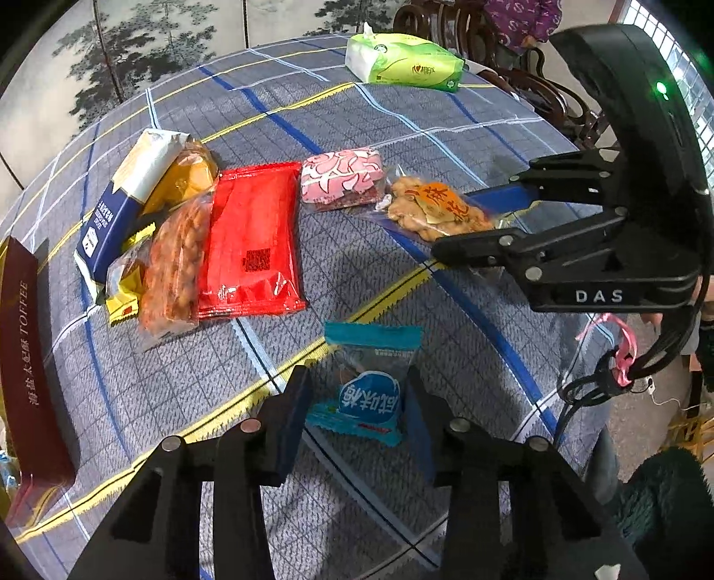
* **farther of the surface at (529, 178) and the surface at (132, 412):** the surface at (529, 178)
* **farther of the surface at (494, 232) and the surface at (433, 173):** the surface at (433, 173)
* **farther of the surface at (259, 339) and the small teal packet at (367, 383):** the surface at (259, 339)
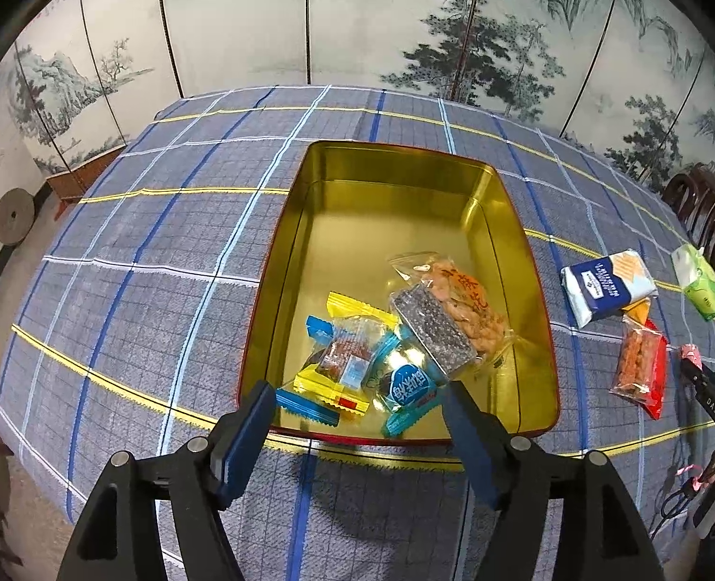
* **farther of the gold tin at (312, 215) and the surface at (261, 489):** the gold tin at (312, 215)
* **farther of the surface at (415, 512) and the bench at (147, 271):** the bench at (147, 271)
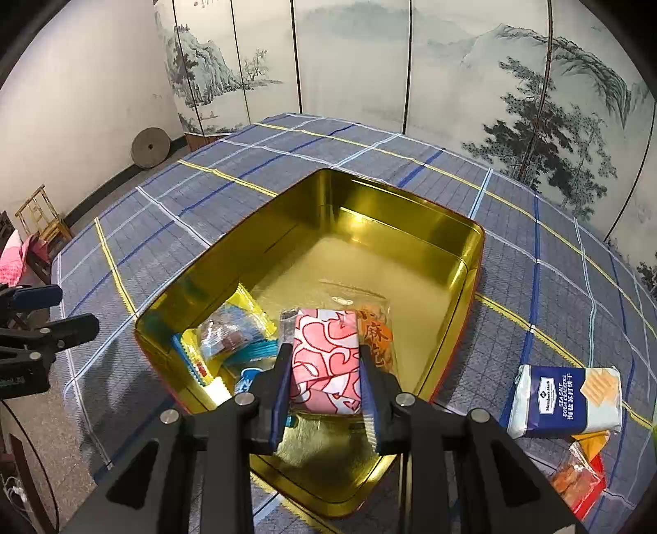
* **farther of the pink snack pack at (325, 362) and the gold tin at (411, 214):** the gold tin
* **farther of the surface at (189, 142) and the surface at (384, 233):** the surface at (189, 142)
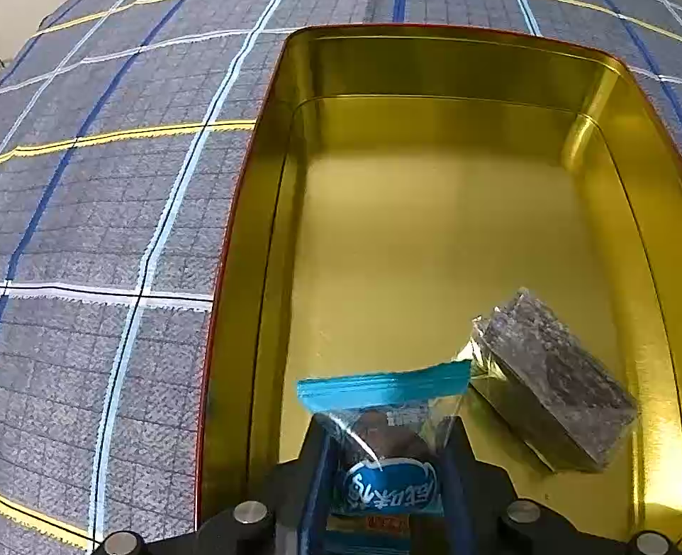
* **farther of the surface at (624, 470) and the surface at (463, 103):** the surface at (463, 103)
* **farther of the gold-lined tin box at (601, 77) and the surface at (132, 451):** the gold-lined tin box at (601, 77)
